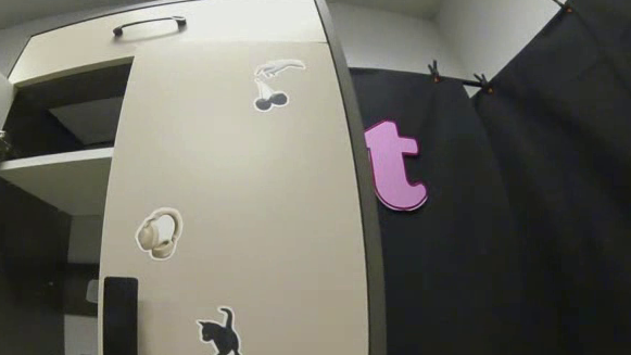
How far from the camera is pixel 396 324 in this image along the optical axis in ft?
2.30

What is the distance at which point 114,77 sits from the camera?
0.45 metres

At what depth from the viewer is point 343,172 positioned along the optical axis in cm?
34.7

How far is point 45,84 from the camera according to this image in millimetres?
410

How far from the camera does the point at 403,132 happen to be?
37.86 inches

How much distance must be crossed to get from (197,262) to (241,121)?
0.576ft

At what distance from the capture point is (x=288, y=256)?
0.993 ft

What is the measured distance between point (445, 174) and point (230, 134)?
699 mm

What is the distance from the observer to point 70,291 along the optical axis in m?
0.51

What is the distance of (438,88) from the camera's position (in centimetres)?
107.8

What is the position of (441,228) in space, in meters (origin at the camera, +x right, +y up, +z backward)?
(0.318, -0.131, -0.818)

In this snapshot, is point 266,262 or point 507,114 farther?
point 507,114

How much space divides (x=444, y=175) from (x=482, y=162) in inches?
5.55

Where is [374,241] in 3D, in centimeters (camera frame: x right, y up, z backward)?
(5.6, -6.6, -31.8)

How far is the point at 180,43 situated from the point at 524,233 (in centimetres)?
89.5

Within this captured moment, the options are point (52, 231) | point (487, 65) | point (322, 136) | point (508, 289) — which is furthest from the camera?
point (487, 65)

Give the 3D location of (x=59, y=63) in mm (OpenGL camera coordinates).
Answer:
(-380, 223, -409)

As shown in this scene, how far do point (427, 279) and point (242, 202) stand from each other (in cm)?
59.5

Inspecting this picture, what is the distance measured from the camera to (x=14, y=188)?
40.0cm

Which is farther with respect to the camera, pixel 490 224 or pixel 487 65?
pixel 487 65

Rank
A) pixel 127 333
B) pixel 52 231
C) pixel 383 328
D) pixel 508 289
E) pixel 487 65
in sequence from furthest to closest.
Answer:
pixel 487 65, pixel 508 289, pixel 52 231, pixel 383 328, pixel 127 333

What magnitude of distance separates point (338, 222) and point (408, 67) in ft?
5.34
